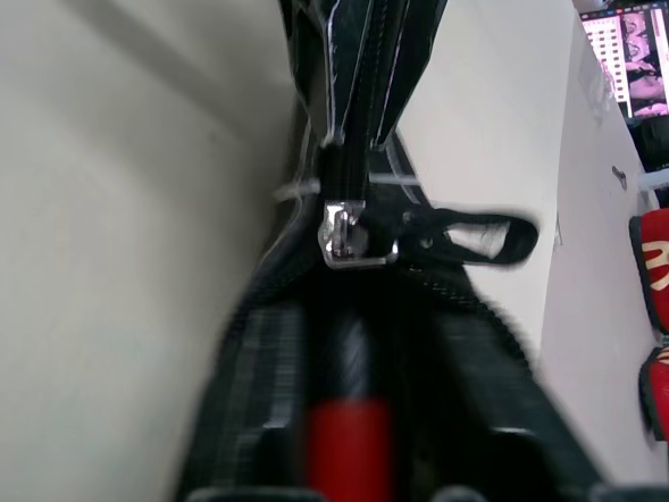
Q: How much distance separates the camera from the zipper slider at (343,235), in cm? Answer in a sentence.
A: The scene depth at the zipper slider at (343,235) is 7.4cm.
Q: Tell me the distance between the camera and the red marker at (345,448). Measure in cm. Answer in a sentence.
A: The picture puts the red marker at (345,448) at a depth of 6.6cm.
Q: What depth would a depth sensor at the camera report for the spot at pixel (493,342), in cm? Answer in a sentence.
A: The distance from the camera to the spot at pixel (493,342) is 6.3cm.
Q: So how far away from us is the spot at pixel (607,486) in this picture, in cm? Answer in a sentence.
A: The spot at pixel (607,486) appears at a camera distance of 5.1cm.
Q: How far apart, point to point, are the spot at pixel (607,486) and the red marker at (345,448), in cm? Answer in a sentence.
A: The segment joining the spot at pixel (607,486) and the red marker at (345,448) has a length of 3.3cm.
